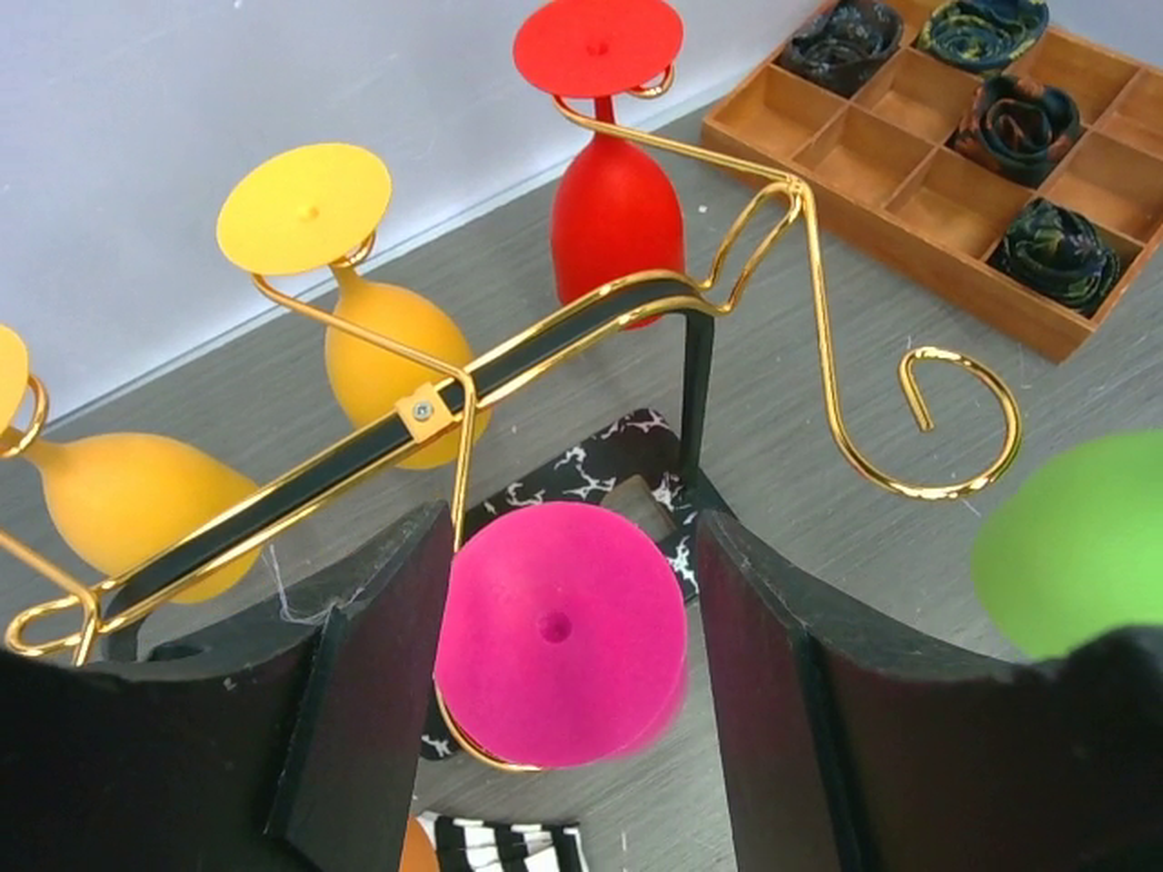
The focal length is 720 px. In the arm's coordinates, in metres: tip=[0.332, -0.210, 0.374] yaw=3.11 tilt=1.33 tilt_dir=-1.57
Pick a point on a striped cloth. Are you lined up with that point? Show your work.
Striped cloth: pixel (469, 845)
Spot straight below the gripper: (598, 594)
Gap right in the image ≈ -0.105 m
Gap up in the image ≈ -0.086 m
Image right, in the arm's axes = (cos(yaw), sin(yaw)) = (cos(3.11), sin(3.11)) = (-1.000, 0.032)
Image up, in the arm's axes = (-sin(yaw), cos(yaw)) = (-0.032, -1.000)
Move = gap right × image right + gap up × image up = -0.105 × (-1.000, 0.032) + (-0.086) × (-0.032, -1.000) = (0.108, 0.083) m
New position = tip + move = (0.332, -0.210) + (0.108, 0.083) = (0.440, -0.127) m
Distance to move = √(0.108² + 0.083²) = 0.136 m
Lined up (within 0.02 m)? 0.136 ≥ 0.02, so no
